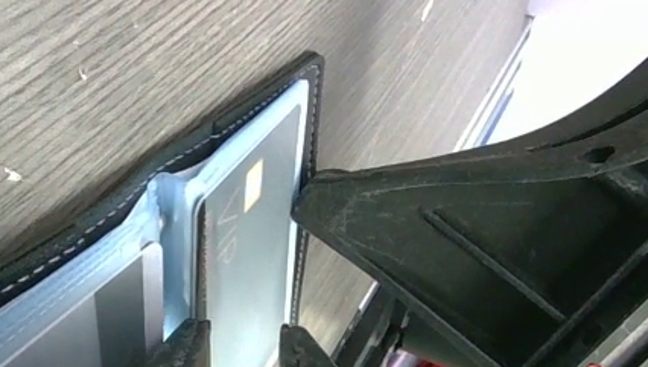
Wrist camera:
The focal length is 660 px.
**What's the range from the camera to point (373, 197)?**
18.6 cm.

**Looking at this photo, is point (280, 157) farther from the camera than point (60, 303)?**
Yes.

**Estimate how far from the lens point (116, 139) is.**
11.5 cm.

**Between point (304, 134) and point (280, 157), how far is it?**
1.7 cm.

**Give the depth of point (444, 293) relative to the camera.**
19.4 cm.

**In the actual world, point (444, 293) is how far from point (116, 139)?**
11.4 cm.

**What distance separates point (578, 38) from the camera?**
60.1 cm.

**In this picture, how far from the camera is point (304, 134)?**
19.0 cm.

